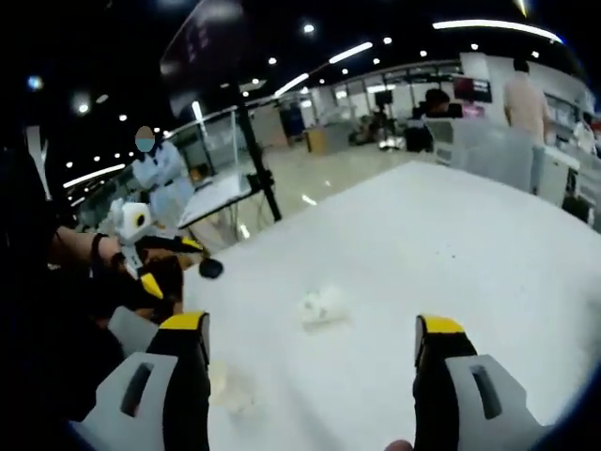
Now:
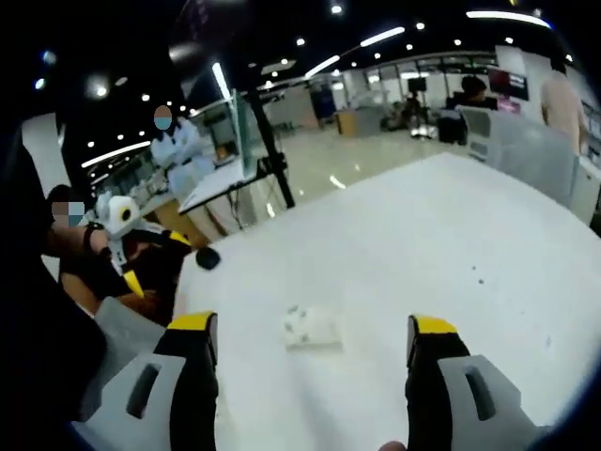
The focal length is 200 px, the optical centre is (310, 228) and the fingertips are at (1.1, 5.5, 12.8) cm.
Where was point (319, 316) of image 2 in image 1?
[334, 292]
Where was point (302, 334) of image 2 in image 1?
[320, 310]
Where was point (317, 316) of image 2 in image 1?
[332, 292]
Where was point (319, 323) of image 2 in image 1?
[333, 298]
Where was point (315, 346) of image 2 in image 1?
[328, 324]
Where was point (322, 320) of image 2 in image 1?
[335, 296]
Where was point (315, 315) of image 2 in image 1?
[330, 291]
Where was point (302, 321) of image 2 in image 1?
[319, 299]
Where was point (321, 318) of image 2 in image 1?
[334, 294]
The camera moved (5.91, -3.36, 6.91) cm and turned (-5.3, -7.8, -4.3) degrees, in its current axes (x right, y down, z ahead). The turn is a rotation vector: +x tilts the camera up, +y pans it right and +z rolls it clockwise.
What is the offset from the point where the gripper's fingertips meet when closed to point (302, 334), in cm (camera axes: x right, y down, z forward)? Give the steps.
In image 1: (320, 310)
Lens distortion: too large to triangulate
Depth by eye ≈ 22.6 cm
Right of the camera ≈ -1.0 cm
Down from the camera ≈ 13.5 cm
Offset = (right, down, depth) − fingertips = (-1.0, 13.5, 22.6) − (1.1, 5.5, 12.8) = (-2.1, 8.0, 9.8) cm
Would the fingertips close on that exact spot? no
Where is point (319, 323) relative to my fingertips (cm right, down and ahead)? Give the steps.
In image 1: (333, 298)
Lens distortion: too large to triangulate
Depth by eye ≈ 23.1 cm
Right of the camera ≈ 1.1 cm
Down from the camera ≈ 12.0 cm
Offset = (right, down, depth) − fingertips = (1.1, 12.0, 23.1) − (1.1, 5.5, 12.8) = (0.0, 6.5, 10.3) cm
Would the fingertips close on that exact spot? no
